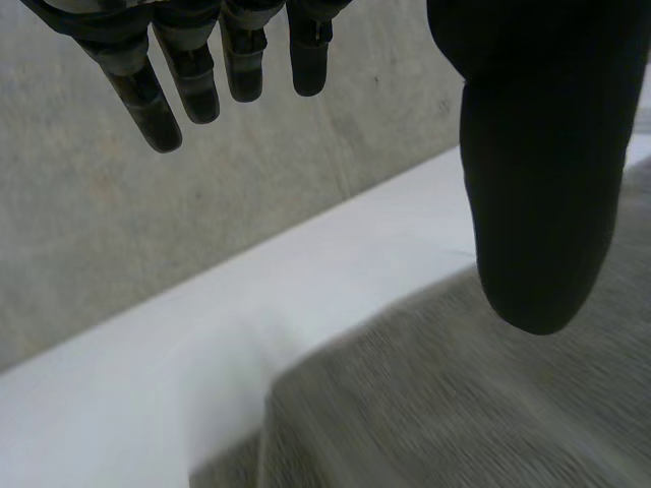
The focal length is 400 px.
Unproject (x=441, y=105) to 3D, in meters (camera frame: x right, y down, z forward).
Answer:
(0.191, -0.236, 0.659)

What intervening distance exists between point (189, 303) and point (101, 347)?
0.379 ft

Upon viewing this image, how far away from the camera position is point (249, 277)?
52.6cm

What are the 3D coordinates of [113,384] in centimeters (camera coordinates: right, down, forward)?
(-22.7, 14.7, 42.3)

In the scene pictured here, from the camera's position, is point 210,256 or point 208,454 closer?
point 208,454

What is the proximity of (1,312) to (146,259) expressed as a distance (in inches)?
6.80

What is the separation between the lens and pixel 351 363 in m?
0.358

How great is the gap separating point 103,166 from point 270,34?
0.879ft

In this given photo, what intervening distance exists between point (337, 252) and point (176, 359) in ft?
0.745

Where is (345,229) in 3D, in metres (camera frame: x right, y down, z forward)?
(0.026, -0.025, 0.561)

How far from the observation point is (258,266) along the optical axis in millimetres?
541

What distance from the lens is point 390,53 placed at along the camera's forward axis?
1.948 feet

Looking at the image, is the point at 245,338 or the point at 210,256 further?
the point at 210,256

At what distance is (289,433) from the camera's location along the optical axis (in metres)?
0.316

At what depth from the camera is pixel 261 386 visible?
1.198 ft

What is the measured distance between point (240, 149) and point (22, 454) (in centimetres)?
40.6

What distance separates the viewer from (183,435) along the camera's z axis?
1.130 feet

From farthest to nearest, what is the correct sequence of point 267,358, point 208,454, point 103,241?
1. point 103,241
2. point 267,358
3. point 208,454

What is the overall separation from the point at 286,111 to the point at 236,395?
37.7 centimetres

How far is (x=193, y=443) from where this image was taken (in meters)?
0.334

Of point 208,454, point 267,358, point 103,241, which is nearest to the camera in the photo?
point 208,454

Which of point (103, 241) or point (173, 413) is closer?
point (173, 413)

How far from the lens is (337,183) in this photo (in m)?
0.619
